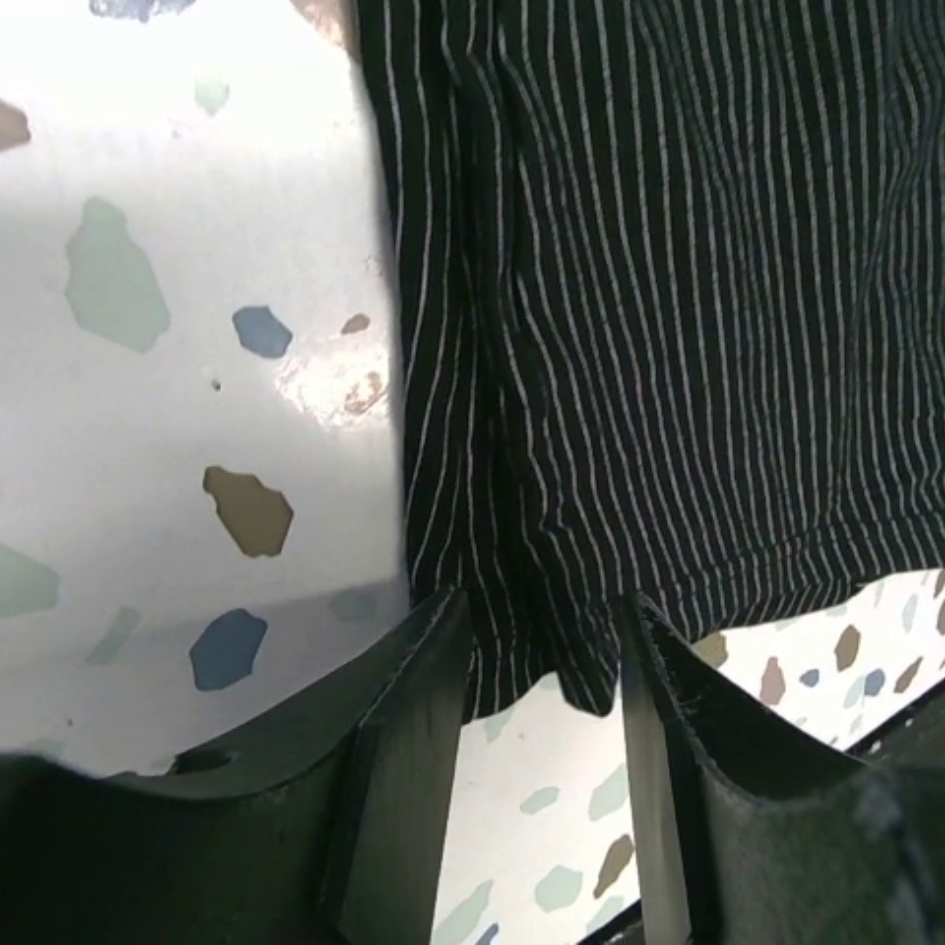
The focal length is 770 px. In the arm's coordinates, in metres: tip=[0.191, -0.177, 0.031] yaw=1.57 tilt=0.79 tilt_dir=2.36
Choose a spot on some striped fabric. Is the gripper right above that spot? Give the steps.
Striped fabric: pixel (680, 221)
Where the gripper would land: (493, 571)
Gap right in the image ~ 0.044 m
Gap up in the image ~ 0.071 m
Image right, in the arm's axes = (cos(yaw), sin(yaw)) = (cos(1.57), sin(1.57)) = (0.001, 1.000)
Image up, in the arm's axes = (-sin(yaw), cos(yaw)) = (-1.000, 0.001)
Move = gap right * image right + gap up * image up = 0.044 * (0.001, 1.000) + 0.071 * (-1.000, 0.001) = (-0.071, 0.044) m
Target = tip + move = (0.191, -0.177) + (-0.071, 0.044) = (0.120, -0.133) m
Length of the move = sqrt((-0.071)**2 + 0.044**2) = 0.084 m
Lined up (within 0.02 m)? 0.084 >= 0.02, so no
